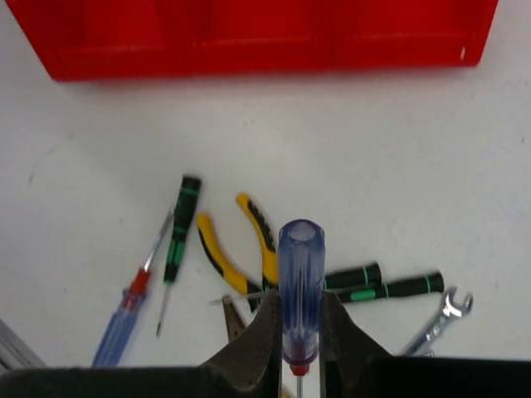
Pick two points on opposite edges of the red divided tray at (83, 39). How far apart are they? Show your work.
Actual span ≈ 35.6 cm
Opposite edges: (29, 40), (485, 40)
Span in pixels = 485 - 29 = 456 px
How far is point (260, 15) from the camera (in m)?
0.347
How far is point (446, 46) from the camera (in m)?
0.304
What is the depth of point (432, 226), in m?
0.340
